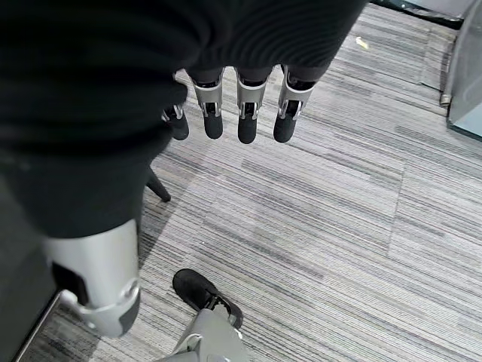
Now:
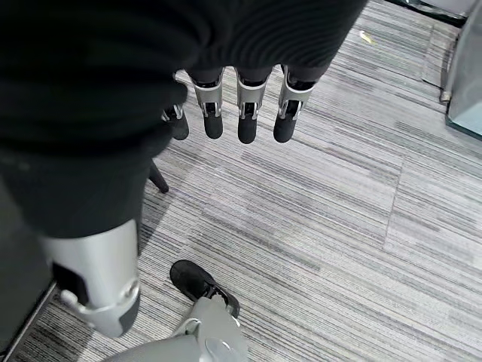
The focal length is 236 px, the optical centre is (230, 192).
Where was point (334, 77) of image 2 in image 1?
[332, 83]
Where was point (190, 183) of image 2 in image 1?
[192, 192]
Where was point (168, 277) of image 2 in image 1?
[171, 287]
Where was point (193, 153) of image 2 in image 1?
[194, 162]
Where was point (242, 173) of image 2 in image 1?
[243, 180]
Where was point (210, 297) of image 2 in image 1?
[212, 308]
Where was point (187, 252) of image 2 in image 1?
[190, 261]
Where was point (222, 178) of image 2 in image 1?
[223, 186]
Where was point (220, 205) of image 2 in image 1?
[221, 213]
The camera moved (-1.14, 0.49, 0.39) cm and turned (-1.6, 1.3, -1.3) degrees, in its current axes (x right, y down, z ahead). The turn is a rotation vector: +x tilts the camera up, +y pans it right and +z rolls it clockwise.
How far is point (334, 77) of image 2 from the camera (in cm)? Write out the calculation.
Match in image 1: (332, 83)
Lens distortion: small
Without the rotation = (332, 83) rotated by (1.6, -1.3, 1.3) degrees = (330, 78)
Parallax in x = 330 - 334 = -4 px, too small to triangulate
Depth by eye ≈ 78.8 cm
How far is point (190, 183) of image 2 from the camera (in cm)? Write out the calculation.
Match in image 1: (192, 192)
Lens distortion: small
Without the rotation = (192, 192) rotated by (1.6, -1.3, 1.3) degrees = (187, 184)
Parallax in x = 187 - 190 = -3 px, too small to triangulate
Depth by eye ≈ 64.3 cm
